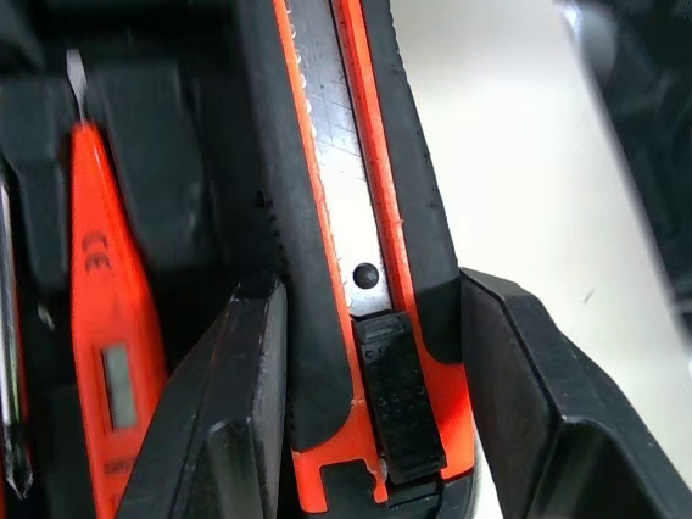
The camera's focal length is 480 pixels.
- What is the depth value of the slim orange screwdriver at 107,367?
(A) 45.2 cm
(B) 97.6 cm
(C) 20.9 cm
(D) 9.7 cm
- (D)
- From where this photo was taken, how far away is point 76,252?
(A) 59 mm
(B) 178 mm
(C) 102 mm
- (C)
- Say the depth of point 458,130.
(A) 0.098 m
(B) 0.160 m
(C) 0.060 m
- (B)
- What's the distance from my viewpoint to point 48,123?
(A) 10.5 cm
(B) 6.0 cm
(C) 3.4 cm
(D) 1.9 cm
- (A)
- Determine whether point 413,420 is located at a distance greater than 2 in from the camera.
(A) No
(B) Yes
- (B)
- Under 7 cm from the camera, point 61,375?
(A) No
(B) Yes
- (A)
